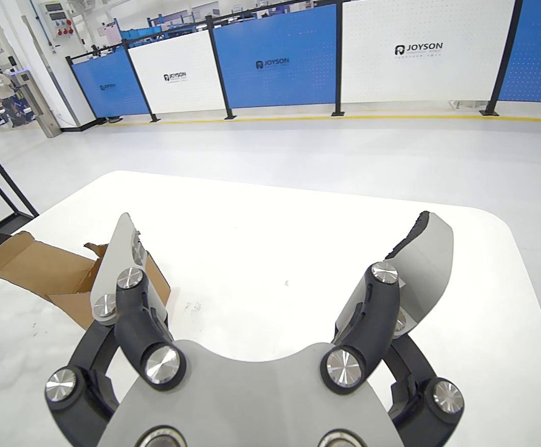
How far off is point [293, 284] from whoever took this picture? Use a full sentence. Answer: The camera is separated from point [293, 284] by 35.6 centimetres.
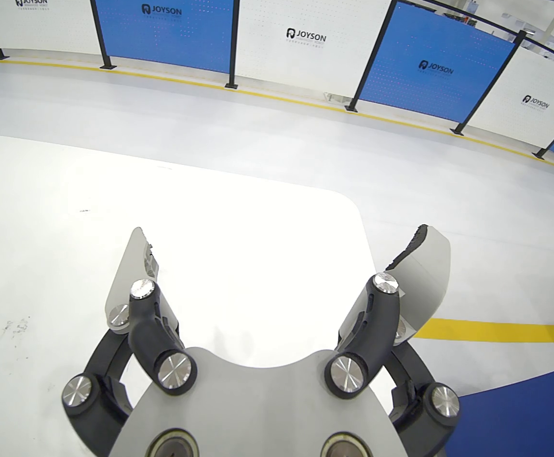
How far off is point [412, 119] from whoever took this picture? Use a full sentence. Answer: The camera is separated from point [412, 119] by 263.8 centimetres.
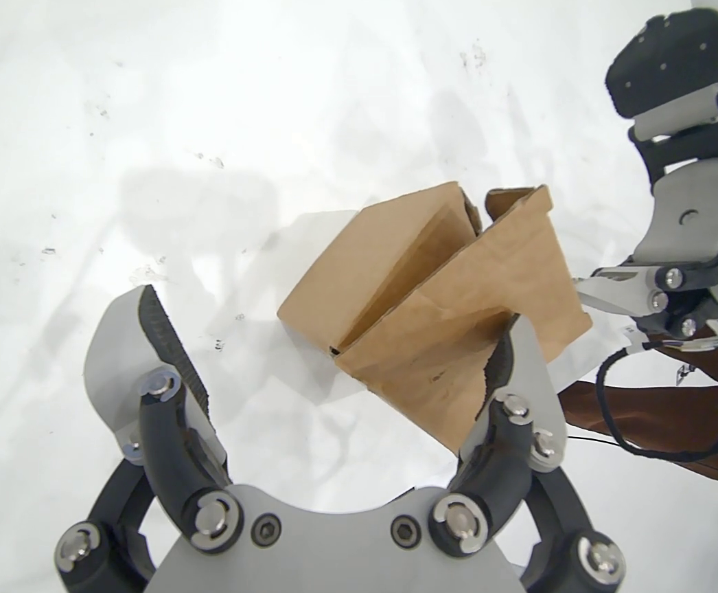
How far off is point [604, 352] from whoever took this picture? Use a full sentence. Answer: The camera is separated from point [604, 352] by 34.2 centimetres.
